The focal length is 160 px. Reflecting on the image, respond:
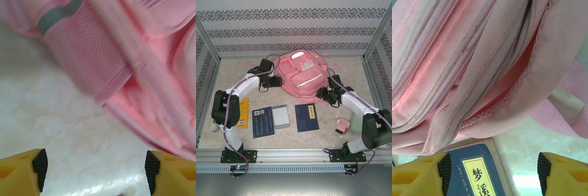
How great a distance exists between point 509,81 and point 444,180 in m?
0.077

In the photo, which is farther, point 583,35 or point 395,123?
point 395,123

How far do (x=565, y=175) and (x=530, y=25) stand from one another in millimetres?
88

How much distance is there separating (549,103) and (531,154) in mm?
57

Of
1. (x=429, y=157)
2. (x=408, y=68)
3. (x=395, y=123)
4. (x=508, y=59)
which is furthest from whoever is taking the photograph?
(x=395, y=123)

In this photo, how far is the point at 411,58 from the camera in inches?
5.15

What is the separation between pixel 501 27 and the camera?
0.099m

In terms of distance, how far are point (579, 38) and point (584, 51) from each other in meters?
0.046

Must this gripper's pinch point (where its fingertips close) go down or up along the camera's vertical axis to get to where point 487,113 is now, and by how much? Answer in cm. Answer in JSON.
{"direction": "up", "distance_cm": 2.4}

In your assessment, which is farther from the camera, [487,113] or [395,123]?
[395,123]

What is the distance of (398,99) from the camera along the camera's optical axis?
0.500 feet

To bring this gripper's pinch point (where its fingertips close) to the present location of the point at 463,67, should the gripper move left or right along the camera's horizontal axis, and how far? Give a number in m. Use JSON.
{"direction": "left", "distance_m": 0.023}

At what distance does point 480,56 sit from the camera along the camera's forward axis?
10.5 centimetres

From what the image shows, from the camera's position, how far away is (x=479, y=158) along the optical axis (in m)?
0.175

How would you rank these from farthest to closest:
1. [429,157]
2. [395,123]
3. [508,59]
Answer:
[395,123]
[508,59]
[429,157]

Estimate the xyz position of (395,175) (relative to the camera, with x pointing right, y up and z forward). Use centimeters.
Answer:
(-4.0, -3.3, 6.8)

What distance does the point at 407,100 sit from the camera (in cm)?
15.0

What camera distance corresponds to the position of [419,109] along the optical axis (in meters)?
0.144

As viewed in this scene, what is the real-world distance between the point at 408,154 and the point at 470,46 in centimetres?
11.6

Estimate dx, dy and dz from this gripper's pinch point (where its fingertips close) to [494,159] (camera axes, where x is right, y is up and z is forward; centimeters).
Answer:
(0.2, -2.9, 7.6)

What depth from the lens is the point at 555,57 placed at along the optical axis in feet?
0.326

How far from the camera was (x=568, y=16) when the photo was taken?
95 mm

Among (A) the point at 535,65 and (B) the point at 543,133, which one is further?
(B) the point at 543,133

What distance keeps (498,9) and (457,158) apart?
6.45 inches

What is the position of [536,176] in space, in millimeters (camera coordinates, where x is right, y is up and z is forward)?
(50, -83, 167)

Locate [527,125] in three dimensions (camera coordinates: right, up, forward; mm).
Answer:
(37, -28, 162)

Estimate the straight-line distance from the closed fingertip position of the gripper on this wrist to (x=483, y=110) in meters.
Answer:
0.041
